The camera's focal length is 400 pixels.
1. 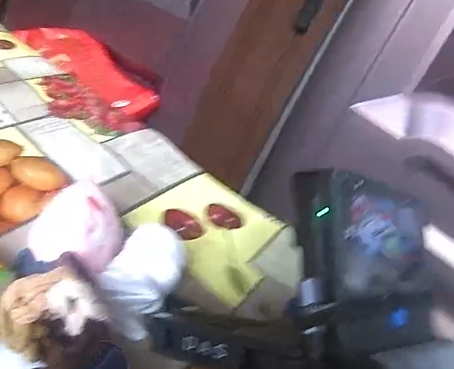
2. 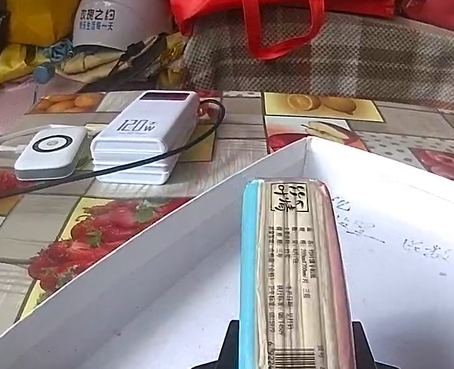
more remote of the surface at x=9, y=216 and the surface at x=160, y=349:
The surface at x=9, y=216.
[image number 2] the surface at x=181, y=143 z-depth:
0.361 meters.
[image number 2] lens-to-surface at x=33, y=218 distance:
0.282 meters.
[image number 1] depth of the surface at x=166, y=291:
0.243 meters.
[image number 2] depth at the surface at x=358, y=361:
0.087 meters.
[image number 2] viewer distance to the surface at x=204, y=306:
0.205 meters.
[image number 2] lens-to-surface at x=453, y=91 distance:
0.625 meters.
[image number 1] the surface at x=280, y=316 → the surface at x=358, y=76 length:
0.413 meters.
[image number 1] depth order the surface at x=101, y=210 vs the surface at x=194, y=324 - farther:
The surface at x=101, y=210.
